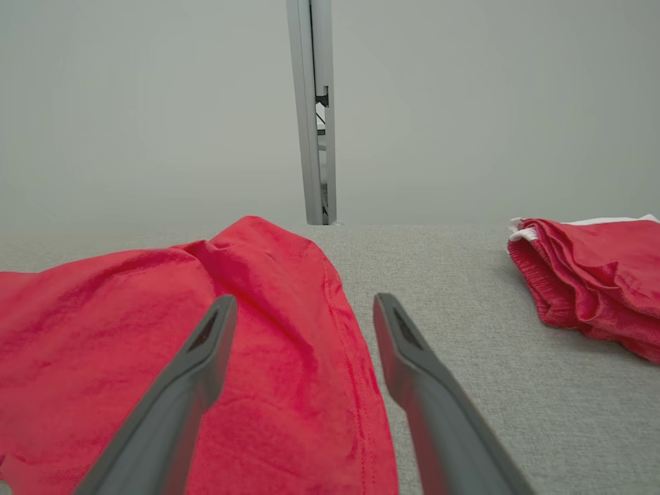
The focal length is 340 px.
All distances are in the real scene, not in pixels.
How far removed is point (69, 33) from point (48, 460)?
29.54 inches

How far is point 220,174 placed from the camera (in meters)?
0.698

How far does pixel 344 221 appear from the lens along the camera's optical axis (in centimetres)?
74.2

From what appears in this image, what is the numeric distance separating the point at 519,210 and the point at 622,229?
1.323 ft

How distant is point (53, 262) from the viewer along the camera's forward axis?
1.201 ft

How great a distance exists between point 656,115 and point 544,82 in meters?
0.199

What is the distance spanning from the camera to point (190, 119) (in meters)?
0.646

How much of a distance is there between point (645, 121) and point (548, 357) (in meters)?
0.611

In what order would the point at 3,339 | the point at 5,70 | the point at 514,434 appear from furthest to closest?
1. the point at 5,70
2. the point at 3,339
3. the point at 514,434

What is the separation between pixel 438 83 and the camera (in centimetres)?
60.2

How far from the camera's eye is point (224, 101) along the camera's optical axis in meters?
0.630

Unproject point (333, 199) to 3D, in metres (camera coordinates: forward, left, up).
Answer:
(0.724, -0.005, 0.102)

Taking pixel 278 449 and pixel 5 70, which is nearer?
pixel 278 449

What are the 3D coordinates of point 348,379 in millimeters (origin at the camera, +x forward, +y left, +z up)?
(208, -11, -81)

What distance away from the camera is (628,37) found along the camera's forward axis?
542 mm

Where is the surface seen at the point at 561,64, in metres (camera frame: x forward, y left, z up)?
(0.571, -0.376, 0.299)

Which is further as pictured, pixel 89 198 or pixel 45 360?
pixel 89 198

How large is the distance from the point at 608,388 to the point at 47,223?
1.045m

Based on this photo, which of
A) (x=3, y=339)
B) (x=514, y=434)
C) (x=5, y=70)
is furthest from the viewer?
(x=5, y=70)

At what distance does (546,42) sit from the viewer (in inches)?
21.95

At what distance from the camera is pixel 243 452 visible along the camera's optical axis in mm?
160

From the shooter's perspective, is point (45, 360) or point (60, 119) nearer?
point (45, 360)

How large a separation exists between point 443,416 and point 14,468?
20.3 cm
